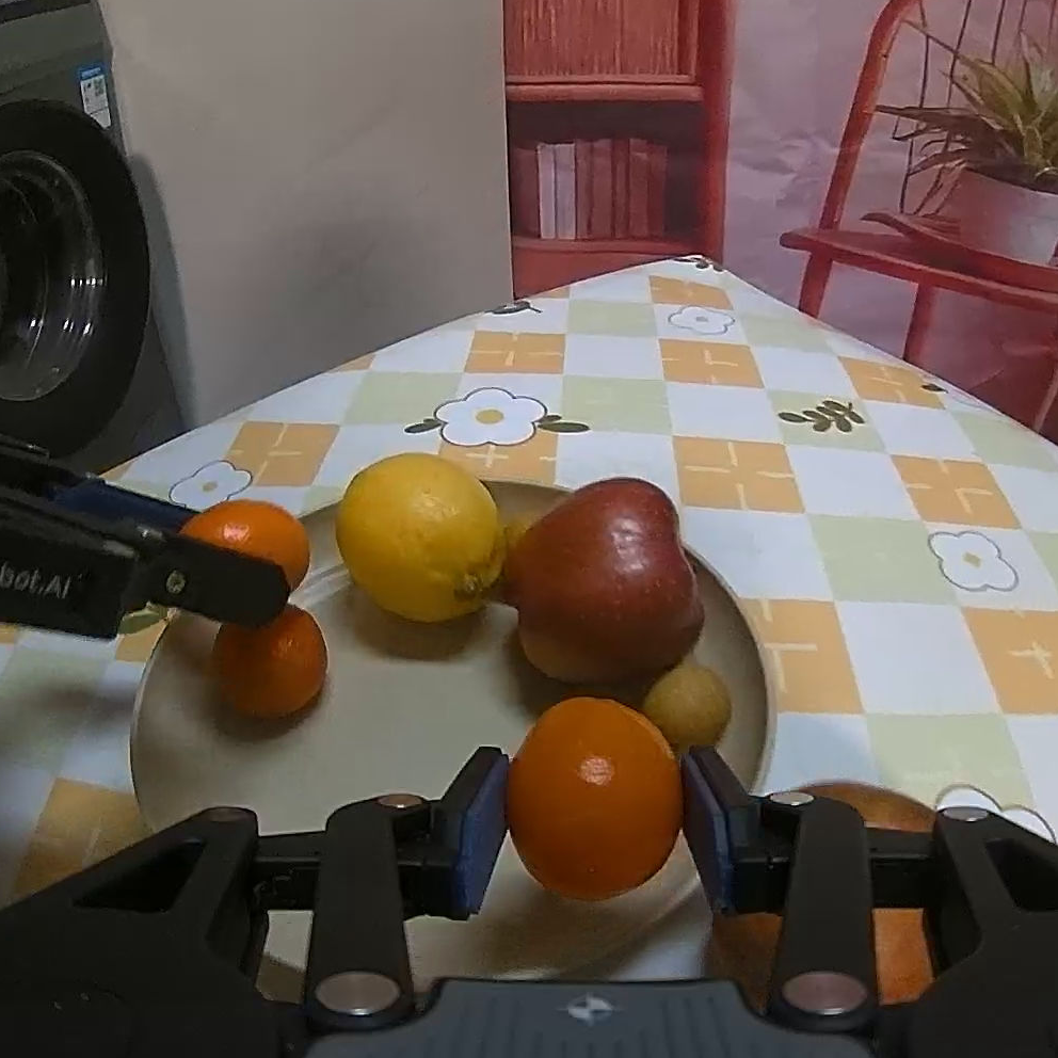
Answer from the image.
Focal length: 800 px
Prompt: Would sliding the red apple at (603, 590) a little leftward in the image bring it nearer to the small yellow fruit at (419, 532)?
A: no
B: yes
Response: B

Prompt: In the camera view, does sliding the red apple at (603, 590) toward the small yellow fruit at (419, 532) mean moving it left or right?
A: left
B: right
Response: A

